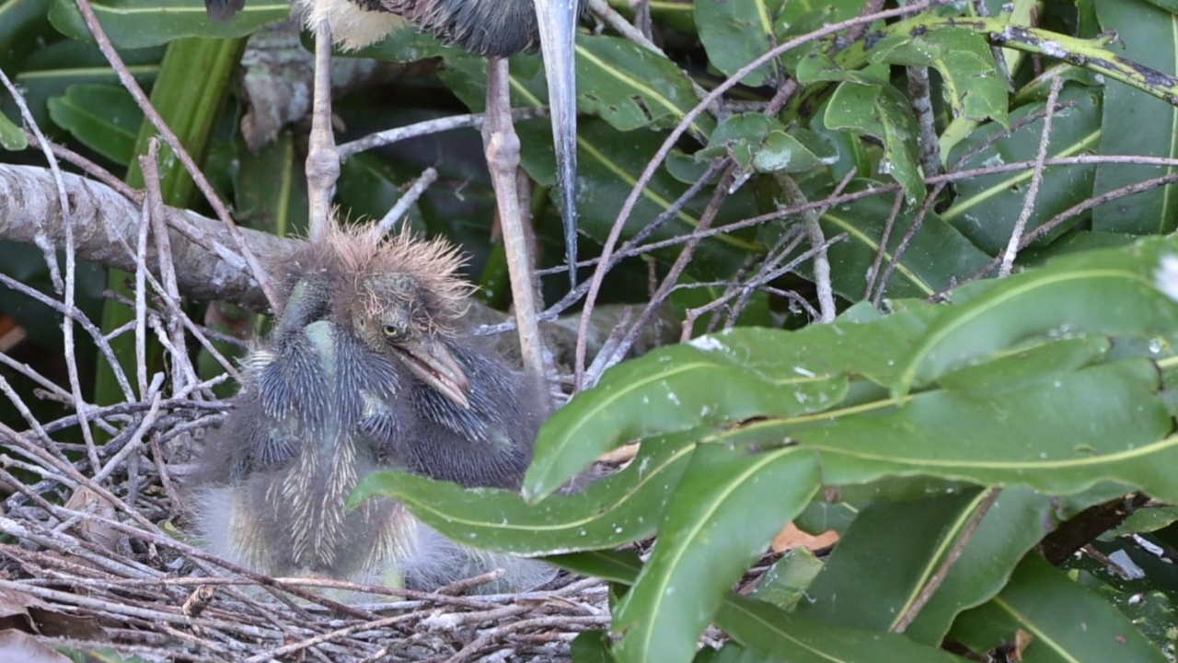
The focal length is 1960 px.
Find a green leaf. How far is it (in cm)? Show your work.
Position in the image: (701, 399)
Edges: (538, 441), (938, 310)
Size in the image = √((938 − 538)² + (441 − 310)²) = 421 px
Actual size ≈ 13.0 cm
Depth = focal length × actual size ÷ size in the image = 1960 × 13.0 ÷ 421 = 60.5 cm
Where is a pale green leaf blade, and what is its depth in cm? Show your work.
Position in the image: (549, 518)
Edges: (352, 504), (667, 497)
Size in the image = √((667 − 352)² + (504 − 497)²) = 315 px
Actual size ≈ 10.4 cm
Depth = focal length × actual size ÷ size in the image = 1960 × 10.4 ÷ 315 = 64.7 cm
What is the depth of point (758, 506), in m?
0.597
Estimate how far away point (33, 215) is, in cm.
91.3
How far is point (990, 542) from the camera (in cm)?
64.6
